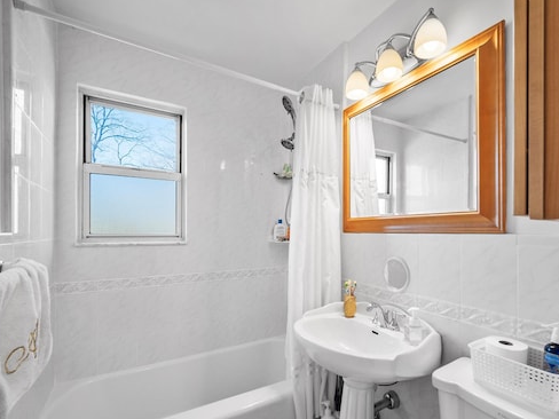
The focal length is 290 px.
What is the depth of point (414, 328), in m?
1.20
